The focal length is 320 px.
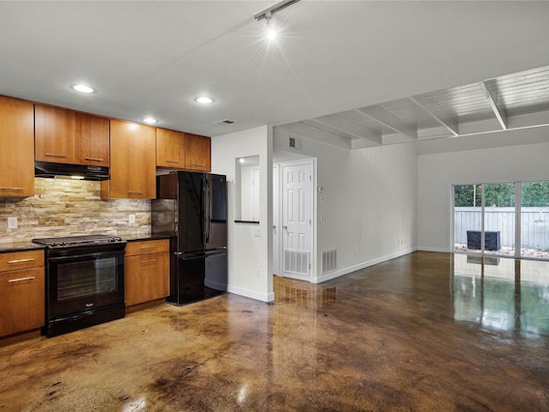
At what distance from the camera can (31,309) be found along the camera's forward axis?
3224 mm

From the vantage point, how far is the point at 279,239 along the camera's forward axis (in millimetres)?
6289

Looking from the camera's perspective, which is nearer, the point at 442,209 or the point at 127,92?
the point at 127,92

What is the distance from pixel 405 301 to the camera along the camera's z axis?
471 centimetres

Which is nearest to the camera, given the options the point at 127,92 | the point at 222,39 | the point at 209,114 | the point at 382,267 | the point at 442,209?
the point at 222,39

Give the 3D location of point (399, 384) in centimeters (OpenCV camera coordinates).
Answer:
(97, 138, 250)

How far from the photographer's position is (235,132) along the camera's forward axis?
4918mm

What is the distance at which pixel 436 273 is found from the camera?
663 cm

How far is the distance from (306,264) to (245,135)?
102 inches

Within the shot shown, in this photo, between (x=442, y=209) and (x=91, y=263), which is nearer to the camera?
(x=91, y=263)

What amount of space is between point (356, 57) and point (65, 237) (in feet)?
12.4

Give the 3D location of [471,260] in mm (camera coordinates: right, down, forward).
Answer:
(4941, 1373, 8164)

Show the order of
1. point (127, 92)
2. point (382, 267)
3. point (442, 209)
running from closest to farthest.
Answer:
point (127, 92) → point (382, 267) → point (442, 209)

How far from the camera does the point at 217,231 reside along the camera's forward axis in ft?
16.0

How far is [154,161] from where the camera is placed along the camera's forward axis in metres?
4.50

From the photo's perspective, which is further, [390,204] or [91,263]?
[390,204]

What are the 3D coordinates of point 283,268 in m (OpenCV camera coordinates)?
(0.18, 1.22, 6.27)

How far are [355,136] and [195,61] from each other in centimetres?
437

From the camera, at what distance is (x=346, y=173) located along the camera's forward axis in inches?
259

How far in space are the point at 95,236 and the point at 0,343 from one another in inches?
54.3

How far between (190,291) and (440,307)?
347 centimetres

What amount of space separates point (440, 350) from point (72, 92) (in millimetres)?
4406

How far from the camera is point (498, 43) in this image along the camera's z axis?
2277 millimetres
